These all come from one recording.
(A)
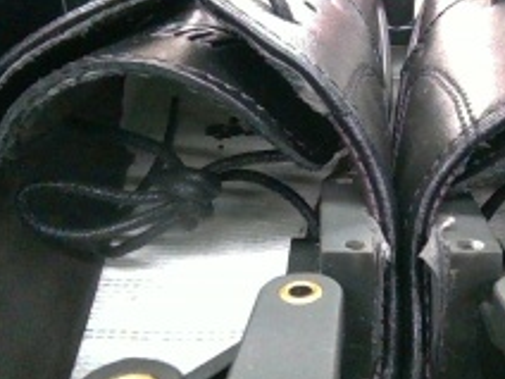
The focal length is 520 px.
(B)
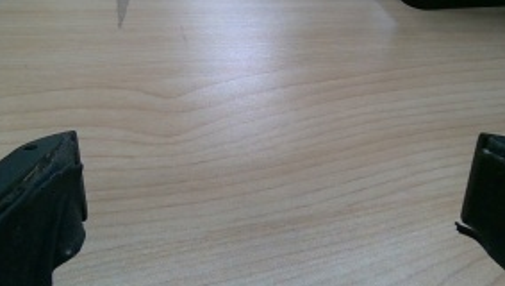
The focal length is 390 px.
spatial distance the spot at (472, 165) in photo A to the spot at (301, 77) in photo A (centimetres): 3.6
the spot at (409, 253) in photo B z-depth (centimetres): 13.8
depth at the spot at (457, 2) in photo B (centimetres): 27.6
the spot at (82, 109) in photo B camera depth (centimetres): 16.7
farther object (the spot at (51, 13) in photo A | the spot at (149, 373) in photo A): spot at (51, 13) in photo A
